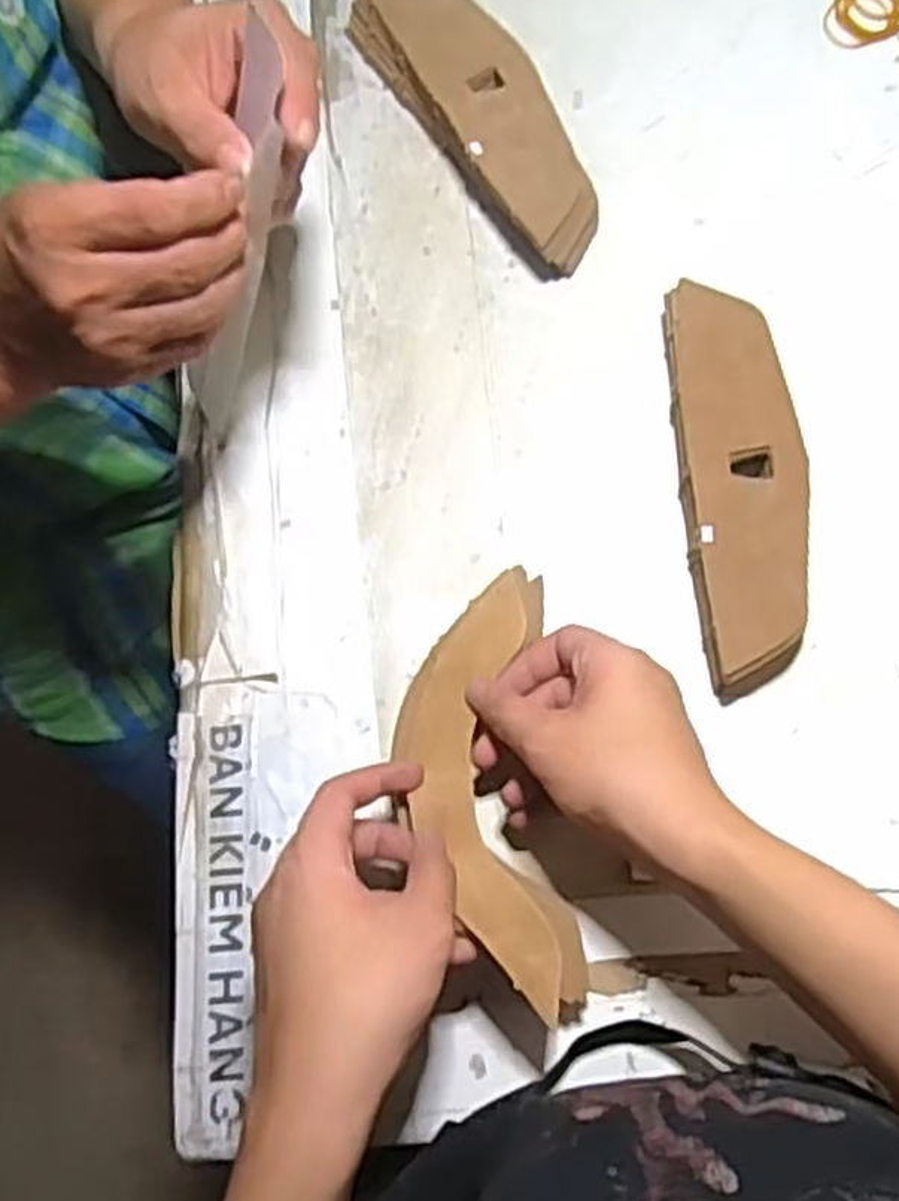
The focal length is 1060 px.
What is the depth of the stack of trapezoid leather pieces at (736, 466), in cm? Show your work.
Edges: (701, 284), (746, 695)
Real size ≈ 21.4 cm
Apparent size = √((746 − 701)² + (695 − 284)²) = 413 px
Distance from the camera = focal length × real size / apparent size = 1060 × 21.4 / 413 = 54.9 cm
